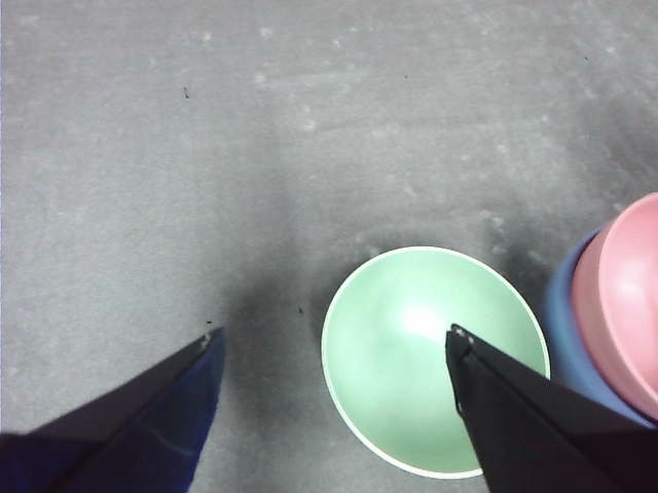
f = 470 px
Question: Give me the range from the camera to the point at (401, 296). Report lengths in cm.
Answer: 37.0 cm.

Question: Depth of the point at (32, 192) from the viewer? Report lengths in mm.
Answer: 422 mm.

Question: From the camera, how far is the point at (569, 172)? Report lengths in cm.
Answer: 47.9 cm.

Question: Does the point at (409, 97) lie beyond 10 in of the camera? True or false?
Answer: True.

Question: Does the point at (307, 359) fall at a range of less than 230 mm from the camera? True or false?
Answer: False.

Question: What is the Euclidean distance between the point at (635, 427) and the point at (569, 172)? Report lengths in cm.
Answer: 46.1 cm.

